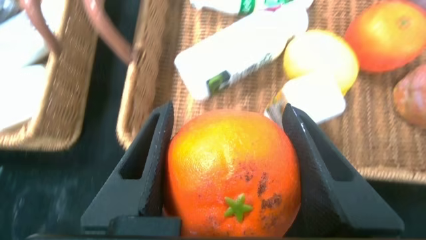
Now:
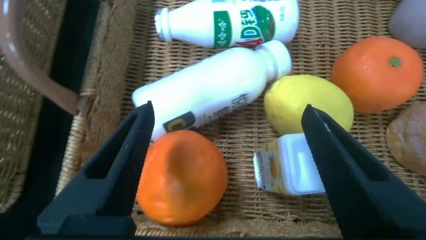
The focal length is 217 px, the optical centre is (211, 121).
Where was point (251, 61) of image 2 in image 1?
[273, 23]
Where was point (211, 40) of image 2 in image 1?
[237, 9]
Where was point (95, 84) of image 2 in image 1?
[143, 40]
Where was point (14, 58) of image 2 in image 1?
[92, 12]
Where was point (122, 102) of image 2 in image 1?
[158, 63]
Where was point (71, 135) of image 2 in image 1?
[127, 79]
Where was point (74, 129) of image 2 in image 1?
[129, 75]
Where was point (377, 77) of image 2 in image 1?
[385, 37]
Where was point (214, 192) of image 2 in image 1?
hidden
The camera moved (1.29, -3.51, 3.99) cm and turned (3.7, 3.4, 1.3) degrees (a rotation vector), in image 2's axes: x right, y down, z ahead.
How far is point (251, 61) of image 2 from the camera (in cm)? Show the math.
In image 1: (273, 23)
Lens distortion: small
Corrected for the turn = (273, 23) rotated by (-3.7, -3.4, -1.3) degrees = (256, 40)
Shift in y = 40 - 61 = -21 px
Pixels from centre = 40 - 121 = -81 px
Depth = (focal length × move down - pixels from centre × move ahead) / shift = (217 × (-3.51) - (-81) × 3.99) / (-21) = (-761.67 - (-323.19)) / (-21) = -438.48 / (-21) = 20.9 cm
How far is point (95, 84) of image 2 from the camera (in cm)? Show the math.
In image 1: (143, 40)
Lens distortion: small
Corrected for the turn = (143, 40) rotated by (-3.7, -3.4, -1.3) degrees = (129, 56)
Shift in x = 129 - 95 = 34 px
Pixels from centre = 129 - 211 = -82 px
Depth = (focal length × move right - pixels from centre × move ahead) / shift = (217 × 1.29 - (-82) × 3.99) / 34 = (279.93 - (-327.18)) / 34 = 607.11 / 34 = 17.9 cm
